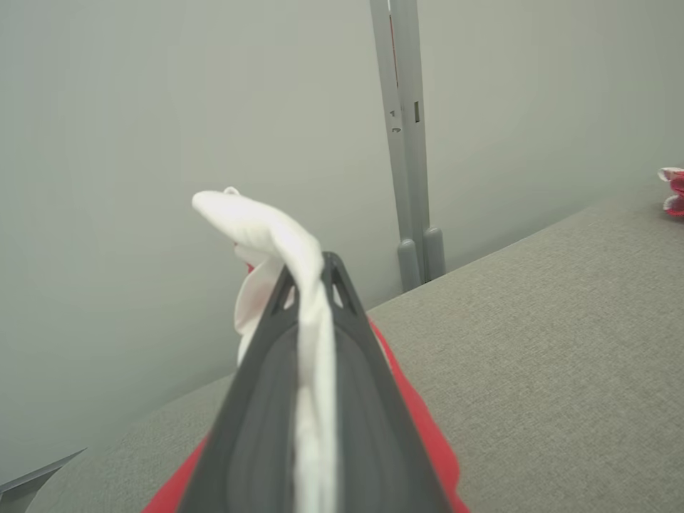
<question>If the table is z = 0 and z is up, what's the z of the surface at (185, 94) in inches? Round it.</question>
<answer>It's 11 inches up.</answer>
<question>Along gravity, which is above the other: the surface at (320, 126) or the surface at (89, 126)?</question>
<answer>It's the surface at (89, 126).</answer>
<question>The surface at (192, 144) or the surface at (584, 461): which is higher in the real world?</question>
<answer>The surface at (192, 144) is higher.</answer>
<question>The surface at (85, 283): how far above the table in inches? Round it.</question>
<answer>Its height is 2 inches.</answer>
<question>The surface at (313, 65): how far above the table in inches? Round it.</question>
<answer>Its height is 10 inches.</answer>
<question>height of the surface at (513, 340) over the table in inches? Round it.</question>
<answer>Its height is 0 inches.</answer>
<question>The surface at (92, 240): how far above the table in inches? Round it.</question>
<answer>Its height is 5 inches.</answer>
